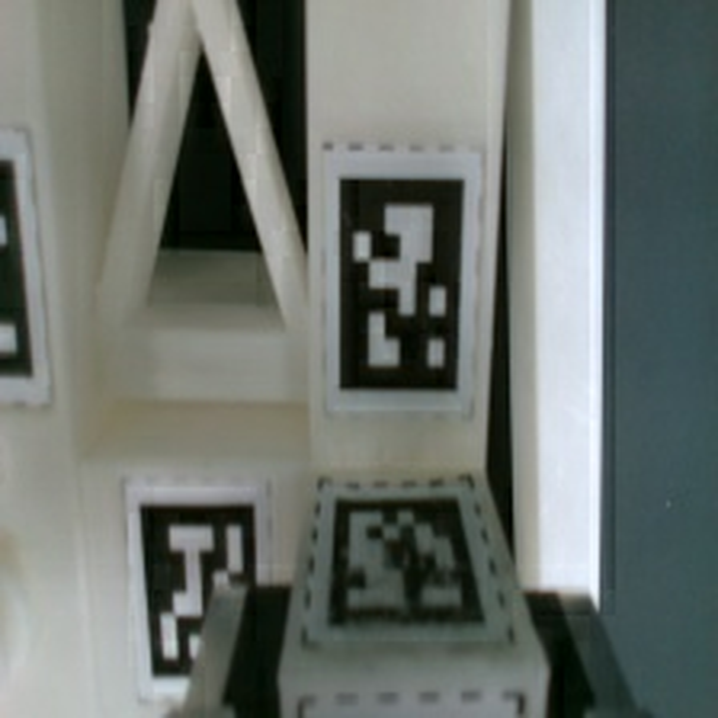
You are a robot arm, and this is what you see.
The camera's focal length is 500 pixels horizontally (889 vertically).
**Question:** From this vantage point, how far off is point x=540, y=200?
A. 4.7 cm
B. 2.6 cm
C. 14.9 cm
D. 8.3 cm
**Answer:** C

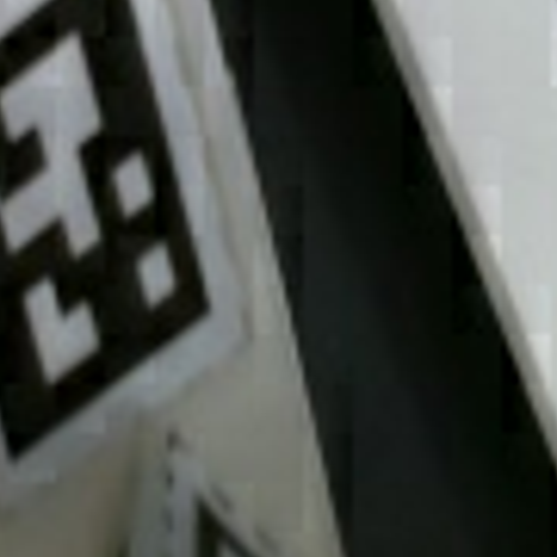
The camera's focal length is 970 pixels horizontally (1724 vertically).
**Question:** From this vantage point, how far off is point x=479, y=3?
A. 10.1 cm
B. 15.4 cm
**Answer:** B

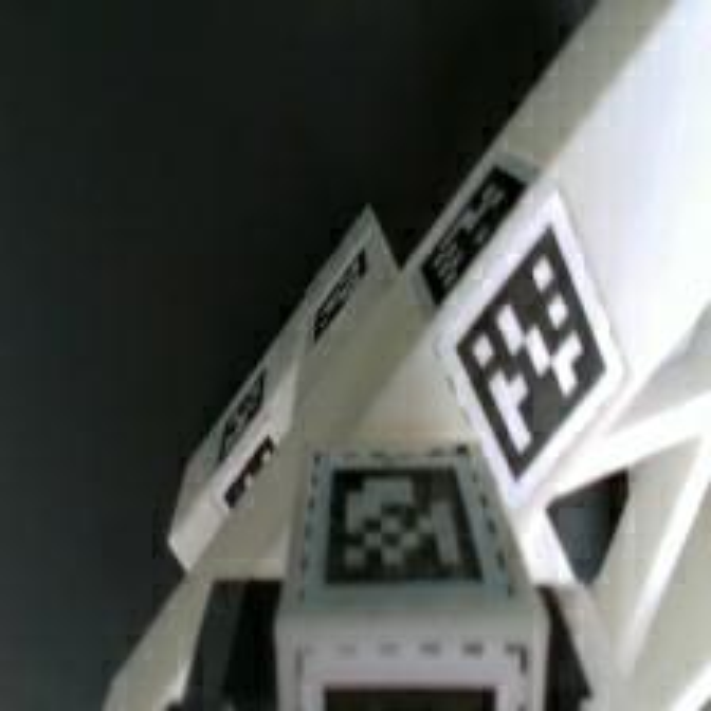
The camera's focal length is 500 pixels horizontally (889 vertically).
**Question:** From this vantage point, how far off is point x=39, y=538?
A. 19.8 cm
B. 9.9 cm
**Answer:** A

